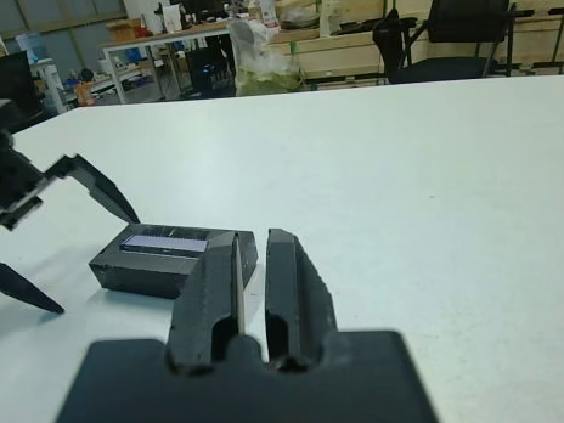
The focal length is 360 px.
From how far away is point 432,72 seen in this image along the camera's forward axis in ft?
6.546

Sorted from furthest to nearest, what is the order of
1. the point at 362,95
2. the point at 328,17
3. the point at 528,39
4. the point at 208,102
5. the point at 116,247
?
the point at 328,17 > the point at 528,39 > the point at 208,102 > the point at 362,95 > the point at 116,247

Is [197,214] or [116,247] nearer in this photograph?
[116,247]

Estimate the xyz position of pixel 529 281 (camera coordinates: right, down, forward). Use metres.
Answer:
(0.152, 0.044, 0.230)

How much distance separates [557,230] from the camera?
0.885 ft

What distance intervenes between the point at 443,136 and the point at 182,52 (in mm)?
3826

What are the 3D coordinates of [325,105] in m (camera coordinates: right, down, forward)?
(0.069, -0.173, 0.625)

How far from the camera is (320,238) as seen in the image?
29.4 centimetres

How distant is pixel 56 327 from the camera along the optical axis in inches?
9.17

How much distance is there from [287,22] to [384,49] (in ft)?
3.153

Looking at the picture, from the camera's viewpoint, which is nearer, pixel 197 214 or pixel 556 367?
pixel 556 367

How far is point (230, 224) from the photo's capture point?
0.330 metres

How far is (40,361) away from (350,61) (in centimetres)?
257.5

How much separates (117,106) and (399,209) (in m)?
0.763

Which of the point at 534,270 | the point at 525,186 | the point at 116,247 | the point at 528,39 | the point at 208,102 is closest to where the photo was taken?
the point at 534,270

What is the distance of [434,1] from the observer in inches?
84.93

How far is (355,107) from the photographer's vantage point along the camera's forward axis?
594 millimetres

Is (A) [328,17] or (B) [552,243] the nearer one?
(B) [552,243]

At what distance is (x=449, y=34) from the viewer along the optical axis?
83.87 inches

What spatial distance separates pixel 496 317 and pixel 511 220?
0.109m

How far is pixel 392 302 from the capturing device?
226 mm

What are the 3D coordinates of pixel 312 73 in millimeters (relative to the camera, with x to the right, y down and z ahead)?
(203, -924, 2595)

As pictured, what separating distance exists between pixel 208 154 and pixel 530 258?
0.381 metres
